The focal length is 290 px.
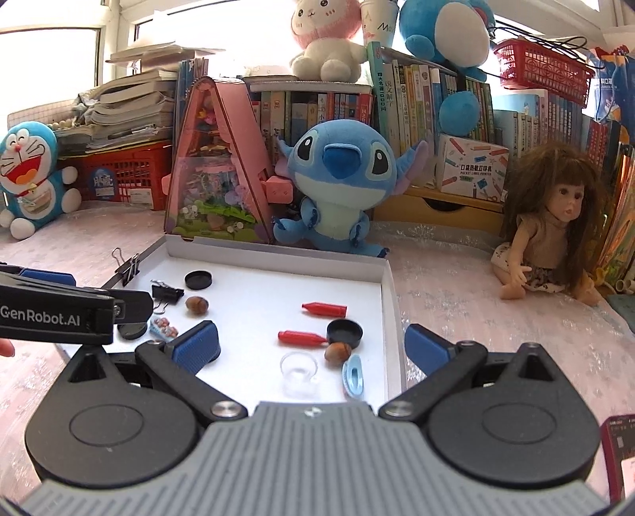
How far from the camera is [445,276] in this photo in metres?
0.39

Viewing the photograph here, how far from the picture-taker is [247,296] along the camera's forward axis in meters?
0.32

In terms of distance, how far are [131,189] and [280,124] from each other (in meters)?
0.33

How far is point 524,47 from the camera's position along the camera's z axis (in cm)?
33.7

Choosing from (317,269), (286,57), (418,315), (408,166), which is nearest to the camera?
(418,315)

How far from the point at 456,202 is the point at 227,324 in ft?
1.31

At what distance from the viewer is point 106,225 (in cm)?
46.2

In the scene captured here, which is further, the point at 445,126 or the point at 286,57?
the point at 286,57

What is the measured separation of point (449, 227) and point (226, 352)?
1.287ft

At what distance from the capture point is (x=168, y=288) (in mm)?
296

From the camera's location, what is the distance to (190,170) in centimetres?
40.1

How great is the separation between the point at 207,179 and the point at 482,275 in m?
0.43

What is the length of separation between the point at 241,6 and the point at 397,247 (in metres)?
0.68

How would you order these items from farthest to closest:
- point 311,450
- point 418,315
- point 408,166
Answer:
point 408,166, point 418,315, point 311,450

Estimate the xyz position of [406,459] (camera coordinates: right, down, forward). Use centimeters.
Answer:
(1.6, 3.6, 4.1)

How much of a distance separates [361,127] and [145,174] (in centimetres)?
41.9

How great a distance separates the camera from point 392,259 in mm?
419

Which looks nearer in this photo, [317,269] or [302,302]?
[302,302]

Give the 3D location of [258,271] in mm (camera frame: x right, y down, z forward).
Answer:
(-69, 24, 367)

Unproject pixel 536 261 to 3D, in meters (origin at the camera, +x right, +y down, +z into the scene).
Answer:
(0.339, 0.014, 0.358)

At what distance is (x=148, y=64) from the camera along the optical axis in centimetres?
46.6

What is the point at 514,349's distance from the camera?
0.26m
